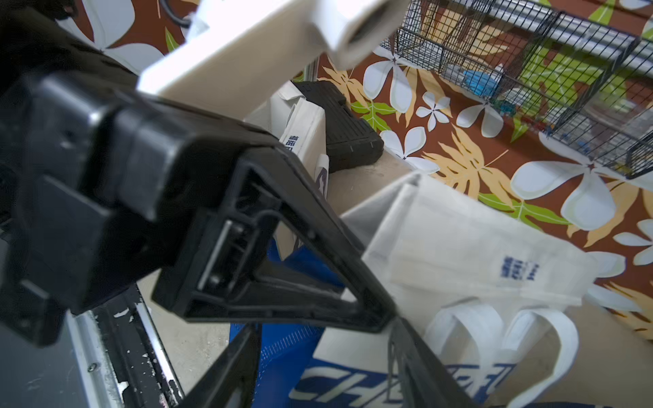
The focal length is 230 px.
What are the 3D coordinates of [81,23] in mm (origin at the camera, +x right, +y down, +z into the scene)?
(-469, -322, 441)

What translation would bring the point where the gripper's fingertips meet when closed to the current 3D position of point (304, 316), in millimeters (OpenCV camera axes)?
(-9, -8, -2)

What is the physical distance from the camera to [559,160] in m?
0.494

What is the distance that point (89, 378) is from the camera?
311mm

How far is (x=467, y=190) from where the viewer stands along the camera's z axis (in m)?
0.662

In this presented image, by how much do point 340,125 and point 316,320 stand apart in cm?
62.3

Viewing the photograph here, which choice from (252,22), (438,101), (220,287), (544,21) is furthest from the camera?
(438,101)

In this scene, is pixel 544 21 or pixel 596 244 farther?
pixel 596 244

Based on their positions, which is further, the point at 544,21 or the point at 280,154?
the point at 544,21

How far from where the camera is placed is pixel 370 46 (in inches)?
3.40

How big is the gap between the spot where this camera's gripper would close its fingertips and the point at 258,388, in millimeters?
51

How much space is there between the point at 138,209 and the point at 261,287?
0.060 m

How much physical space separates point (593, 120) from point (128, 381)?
0.735 m

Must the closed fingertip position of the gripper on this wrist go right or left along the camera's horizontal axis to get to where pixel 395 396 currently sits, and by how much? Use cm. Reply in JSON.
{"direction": "right", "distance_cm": 3.8}

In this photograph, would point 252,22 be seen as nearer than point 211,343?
Yes

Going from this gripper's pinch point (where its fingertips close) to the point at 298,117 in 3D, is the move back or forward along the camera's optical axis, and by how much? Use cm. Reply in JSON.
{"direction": "forward", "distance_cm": 18.4}

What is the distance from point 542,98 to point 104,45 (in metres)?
0.904

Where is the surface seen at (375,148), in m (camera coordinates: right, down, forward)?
(0.141, -0.144, 0.640)

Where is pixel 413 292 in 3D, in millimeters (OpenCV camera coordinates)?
(37, 35, 95)

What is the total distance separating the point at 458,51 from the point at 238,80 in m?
0.640

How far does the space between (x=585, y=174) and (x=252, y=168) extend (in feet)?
2.279

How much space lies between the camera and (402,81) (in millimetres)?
668

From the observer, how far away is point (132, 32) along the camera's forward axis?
0.495 metres

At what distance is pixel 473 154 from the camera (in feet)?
2.007

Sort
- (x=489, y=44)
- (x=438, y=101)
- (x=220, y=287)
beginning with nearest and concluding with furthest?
(x=220, y=287) → (x=489, y=44) → (x=438, y=101)

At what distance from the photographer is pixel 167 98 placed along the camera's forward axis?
0.220ft

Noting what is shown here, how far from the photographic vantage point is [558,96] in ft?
1.461
